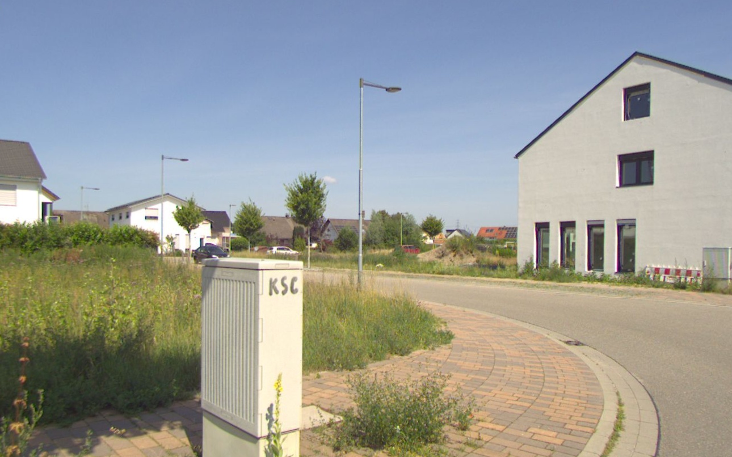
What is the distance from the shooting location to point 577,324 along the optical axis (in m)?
12.2

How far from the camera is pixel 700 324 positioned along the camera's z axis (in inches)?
478

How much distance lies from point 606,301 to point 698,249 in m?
9.73

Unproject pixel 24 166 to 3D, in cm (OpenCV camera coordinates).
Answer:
(-2445, -429, 3847)

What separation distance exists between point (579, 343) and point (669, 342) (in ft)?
5.14

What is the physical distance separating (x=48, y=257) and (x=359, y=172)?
669 inches

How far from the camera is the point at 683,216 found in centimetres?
2396

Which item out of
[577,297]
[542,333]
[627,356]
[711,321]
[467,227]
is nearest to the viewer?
[627,356]

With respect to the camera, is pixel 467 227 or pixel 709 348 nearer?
pixel 709 348

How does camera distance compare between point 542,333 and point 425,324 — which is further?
point 542,333

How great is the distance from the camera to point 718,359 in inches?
341

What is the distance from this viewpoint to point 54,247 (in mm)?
27355

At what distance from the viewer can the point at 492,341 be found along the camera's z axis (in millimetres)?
9655

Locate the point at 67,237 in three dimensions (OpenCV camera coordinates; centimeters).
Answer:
(-1532, 46, 2769)

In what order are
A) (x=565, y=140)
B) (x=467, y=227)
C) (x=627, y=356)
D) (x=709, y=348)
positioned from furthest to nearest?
(x=467, y=227) > (x=565, y=140) > (x=709, y=348) > (x=627, y=356)

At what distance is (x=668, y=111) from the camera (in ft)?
80.7

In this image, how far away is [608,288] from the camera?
19.4 meters

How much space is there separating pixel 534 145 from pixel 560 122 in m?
1.67

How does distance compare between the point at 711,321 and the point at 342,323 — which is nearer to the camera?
the point at 342,323

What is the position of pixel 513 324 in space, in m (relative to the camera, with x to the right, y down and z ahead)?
(3.07, 1.96, 12.11)

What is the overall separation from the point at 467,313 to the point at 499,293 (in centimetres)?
528

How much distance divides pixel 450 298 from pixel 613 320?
17.6 feet

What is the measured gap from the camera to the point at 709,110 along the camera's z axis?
23399mm
